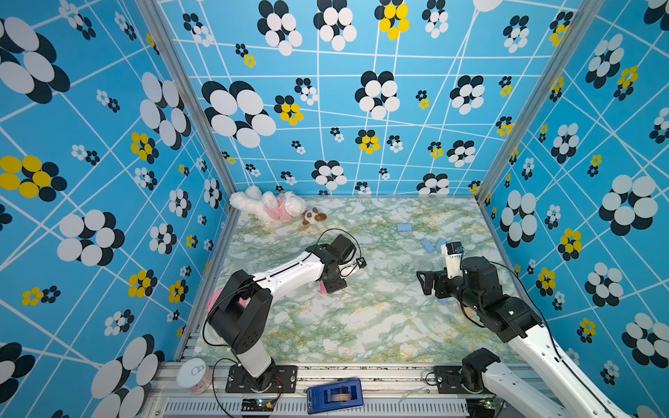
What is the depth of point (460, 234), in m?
1.088
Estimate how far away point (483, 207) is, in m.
1.251
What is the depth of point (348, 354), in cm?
80.0
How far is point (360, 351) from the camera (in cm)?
80.5
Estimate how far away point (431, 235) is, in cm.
108.8
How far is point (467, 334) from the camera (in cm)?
83.2
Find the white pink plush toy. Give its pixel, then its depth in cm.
(267, 207), 103.6 cm
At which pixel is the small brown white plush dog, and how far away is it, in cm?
(312, 216), 111.2 cm
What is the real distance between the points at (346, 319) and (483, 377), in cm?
41.4
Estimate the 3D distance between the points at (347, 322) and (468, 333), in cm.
39.4
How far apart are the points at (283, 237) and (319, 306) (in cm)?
34.2
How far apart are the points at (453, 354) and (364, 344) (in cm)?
27.4
